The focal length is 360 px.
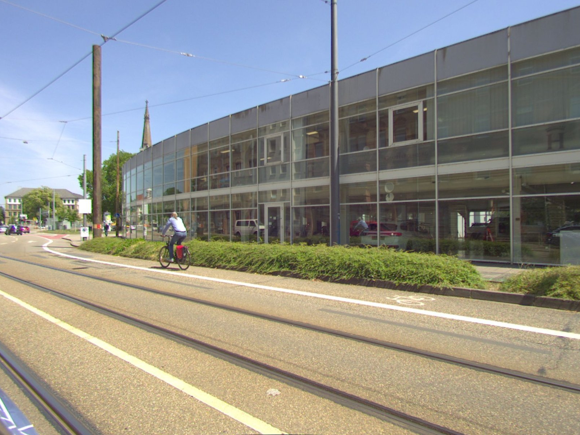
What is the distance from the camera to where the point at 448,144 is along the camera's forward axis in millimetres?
12153

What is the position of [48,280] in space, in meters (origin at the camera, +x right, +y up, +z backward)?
(-6.47, -1.64, -9.56)

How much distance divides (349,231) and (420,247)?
3.01 m

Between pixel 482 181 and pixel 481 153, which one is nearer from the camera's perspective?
pixel 481 153

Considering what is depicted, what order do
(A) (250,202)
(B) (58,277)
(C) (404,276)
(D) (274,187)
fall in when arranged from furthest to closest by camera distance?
(A) (250,202) > (D) (274,187) > (B) (58,277) > (C) (404,276)

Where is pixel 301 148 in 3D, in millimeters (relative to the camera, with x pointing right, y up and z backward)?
(494, 3022, -16411)

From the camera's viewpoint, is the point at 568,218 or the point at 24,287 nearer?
the point at 24,287

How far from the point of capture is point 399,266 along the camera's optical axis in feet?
27.2

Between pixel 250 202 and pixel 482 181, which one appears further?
pixel 250 202

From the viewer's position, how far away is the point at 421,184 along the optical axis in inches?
543

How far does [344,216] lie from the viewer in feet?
52.4

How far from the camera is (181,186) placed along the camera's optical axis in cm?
2542

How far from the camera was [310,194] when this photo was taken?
17.2 metres

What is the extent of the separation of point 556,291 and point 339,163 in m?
9.38

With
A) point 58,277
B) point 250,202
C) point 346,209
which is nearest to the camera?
point 58,277

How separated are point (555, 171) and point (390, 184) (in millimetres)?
5267

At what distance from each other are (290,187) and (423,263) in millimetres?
9253

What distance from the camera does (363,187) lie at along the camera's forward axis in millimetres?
15332

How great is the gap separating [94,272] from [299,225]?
79.5 feet

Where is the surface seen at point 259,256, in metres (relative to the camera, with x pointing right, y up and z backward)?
(-0.96, -1.17, -11.06)

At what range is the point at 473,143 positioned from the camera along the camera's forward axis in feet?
38.3

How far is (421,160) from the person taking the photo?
41.7 ft

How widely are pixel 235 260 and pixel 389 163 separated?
6639 mm
